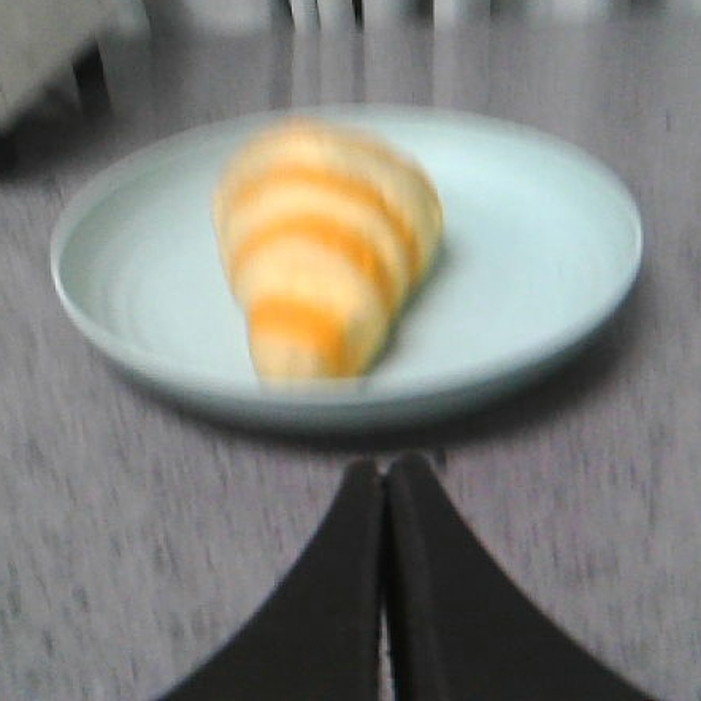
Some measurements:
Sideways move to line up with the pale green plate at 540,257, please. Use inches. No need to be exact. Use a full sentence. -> Taken left-right from the claw, the pale green plate at 540,257 is located 2 in right.
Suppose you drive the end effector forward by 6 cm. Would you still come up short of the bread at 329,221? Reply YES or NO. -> YES.
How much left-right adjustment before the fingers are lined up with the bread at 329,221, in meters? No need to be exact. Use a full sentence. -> The TCP must translate sideways to align with the bread at 329,221, by 0.02 m left.
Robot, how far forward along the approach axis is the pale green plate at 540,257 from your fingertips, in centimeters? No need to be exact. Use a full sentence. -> The fingertips would draw even with the pale green plate at 540,257 after a forward move of 18 cm.
